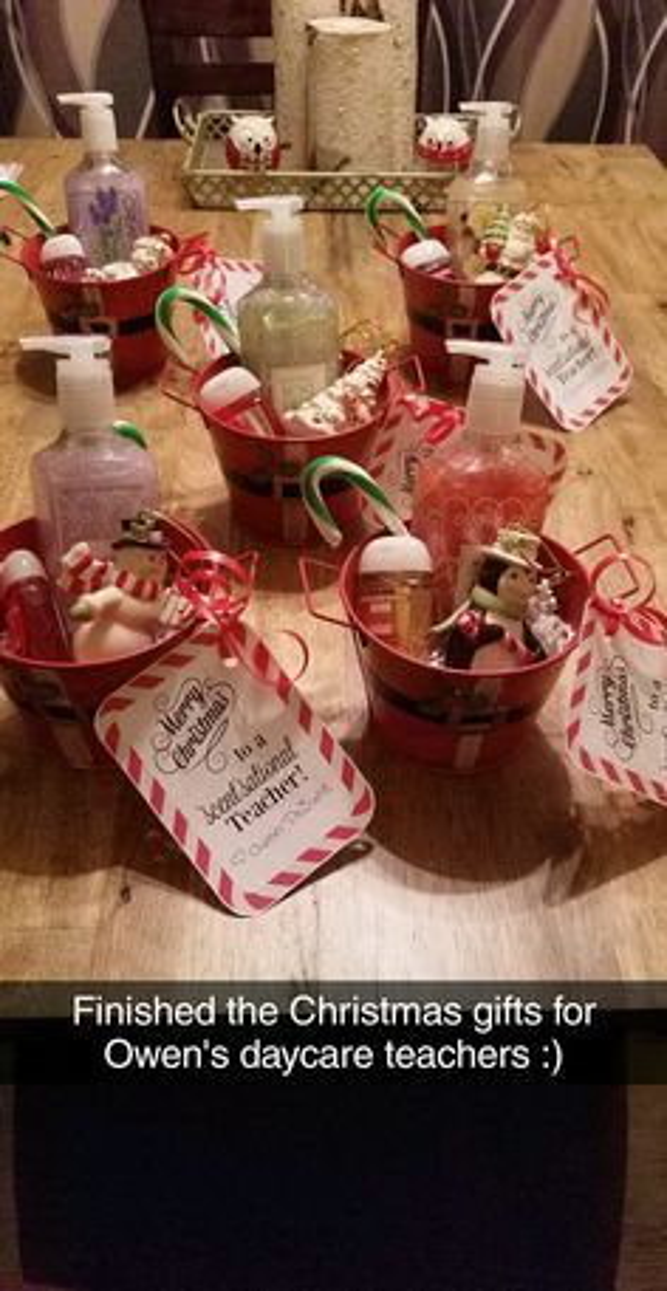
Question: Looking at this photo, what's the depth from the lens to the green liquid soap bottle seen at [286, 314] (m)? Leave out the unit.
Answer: 1.129

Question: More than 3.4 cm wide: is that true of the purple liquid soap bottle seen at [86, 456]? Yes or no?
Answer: Yes.

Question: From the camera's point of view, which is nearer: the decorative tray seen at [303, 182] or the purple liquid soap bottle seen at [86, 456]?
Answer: purple liquid soap bottle

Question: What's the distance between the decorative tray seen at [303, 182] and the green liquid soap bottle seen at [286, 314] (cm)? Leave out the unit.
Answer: 62.3

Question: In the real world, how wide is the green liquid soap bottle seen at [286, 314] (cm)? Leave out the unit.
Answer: 6.0

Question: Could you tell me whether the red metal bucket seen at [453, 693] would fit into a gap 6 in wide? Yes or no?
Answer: Yes.

